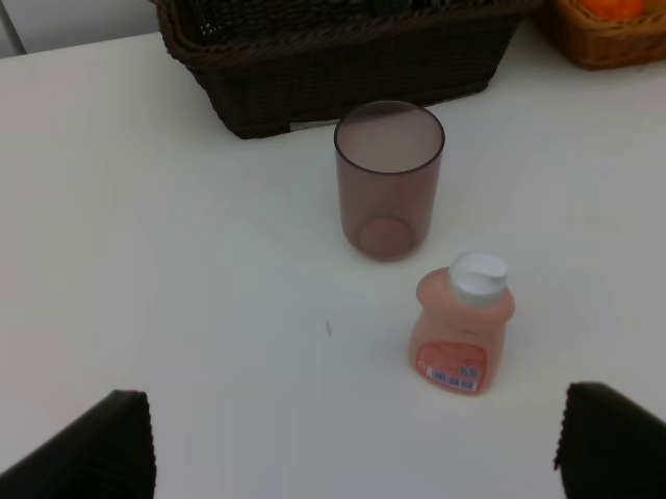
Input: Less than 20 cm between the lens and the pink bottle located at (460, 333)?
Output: nope
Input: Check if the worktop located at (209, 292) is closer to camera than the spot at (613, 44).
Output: yep
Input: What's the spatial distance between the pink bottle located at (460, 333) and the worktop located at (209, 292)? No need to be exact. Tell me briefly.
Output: It comes to 19 cm.
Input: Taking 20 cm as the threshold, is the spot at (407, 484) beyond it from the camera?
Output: yep
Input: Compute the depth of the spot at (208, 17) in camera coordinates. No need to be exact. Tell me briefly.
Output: The depth is 62 cm.
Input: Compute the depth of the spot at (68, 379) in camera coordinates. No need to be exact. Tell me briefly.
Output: 41 cm from the camera.
